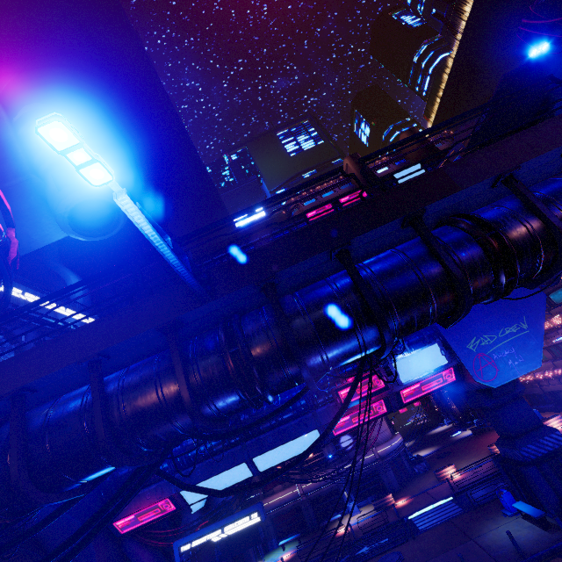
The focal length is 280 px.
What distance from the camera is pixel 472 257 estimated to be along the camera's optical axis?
4.99 metres

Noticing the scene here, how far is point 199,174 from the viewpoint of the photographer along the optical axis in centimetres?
6825

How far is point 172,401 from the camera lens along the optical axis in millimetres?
4844

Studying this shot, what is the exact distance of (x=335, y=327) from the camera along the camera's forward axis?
4914 millimetres

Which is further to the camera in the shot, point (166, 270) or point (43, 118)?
point (166, 270)

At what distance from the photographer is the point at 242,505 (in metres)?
31.5

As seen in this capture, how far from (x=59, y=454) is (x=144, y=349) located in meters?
2.08

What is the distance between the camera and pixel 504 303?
18891 mm

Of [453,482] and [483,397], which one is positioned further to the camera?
[453,482]

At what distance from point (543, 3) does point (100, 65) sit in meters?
54.9

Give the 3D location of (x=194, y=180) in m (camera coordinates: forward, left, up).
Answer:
(67.94, 20.91, 24.31)

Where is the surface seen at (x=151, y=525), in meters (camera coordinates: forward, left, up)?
(20.09, 9.26, -17.49)

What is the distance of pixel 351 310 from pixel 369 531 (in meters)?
30.7

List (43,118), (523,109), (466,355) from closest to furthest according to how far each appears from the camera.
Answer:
(43,118)
(523,109)
(466,355)

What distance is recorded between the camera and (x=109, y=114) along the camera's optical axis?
164ft

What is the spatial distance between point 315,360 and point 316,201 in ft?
222

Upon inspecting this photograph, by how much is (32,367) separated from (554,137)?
10.7 m

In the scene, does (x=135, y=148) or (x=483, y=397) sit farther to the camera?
(x=135, y=148)

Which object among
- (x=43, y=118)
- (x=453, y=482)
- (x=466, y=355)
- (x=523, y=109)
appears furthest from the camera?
(x=453, y=482)

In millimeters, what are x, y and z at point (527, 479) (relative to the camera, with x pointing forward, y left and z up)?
(17500, -15340, -12387)

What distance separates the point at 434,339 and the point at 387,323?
17.1 m

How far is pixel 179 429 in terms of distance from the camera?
197 inches

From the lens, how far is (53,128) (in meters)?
2.50
